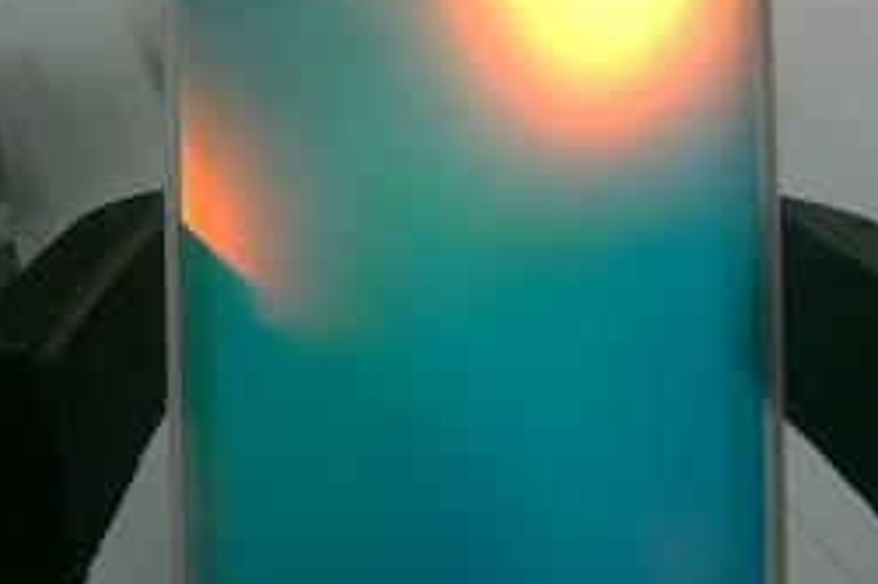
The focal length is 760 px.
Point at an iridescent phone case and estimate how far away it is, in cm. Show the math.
Location: (473, 260)
Endpoints: (172, 204), (774, 200)
Size in the image = √((774 - 172)² + (204 - 200)²) = 602 px
True size ≈ 6.2 cm
Depth = focal length · true size / size in the image = 760 · 6.2 / 602 = 7.8 cm
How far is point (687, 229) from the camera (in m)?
0.078
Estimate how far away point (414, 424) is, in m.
0.076
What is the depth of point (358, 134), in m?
0.077
